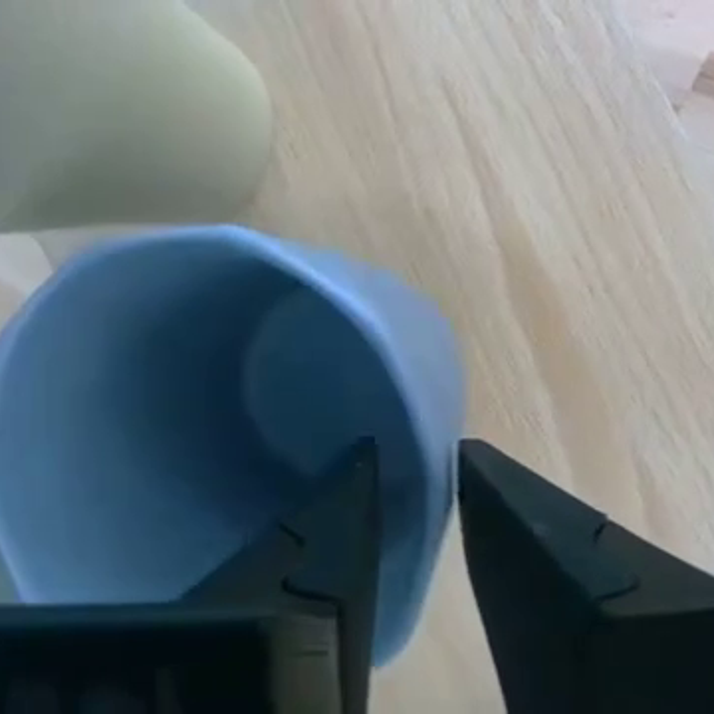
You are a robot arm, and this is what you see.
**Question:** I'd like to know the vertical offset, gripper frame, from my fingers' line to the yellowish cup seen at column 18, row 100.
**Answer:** In the wrist view, the vertical jog that puts the tool tip in line with the yellowish cup seen at column 18, row 100 is 6 cm up.

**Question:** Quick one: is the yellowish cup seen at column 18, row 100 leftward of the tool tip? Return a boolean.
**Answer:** True

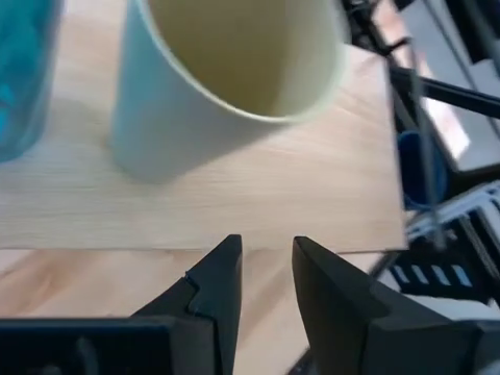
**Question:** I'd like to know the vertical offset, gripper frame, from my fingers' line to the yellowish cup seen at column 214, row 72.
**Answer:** In the wrist view, the vertical jog that puts the tool tip in line with the yellowish cup seen at column 214, row 72 is 5 cm up.

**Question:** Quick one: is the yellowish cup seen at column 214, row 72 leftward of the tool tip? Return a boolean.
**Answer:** True

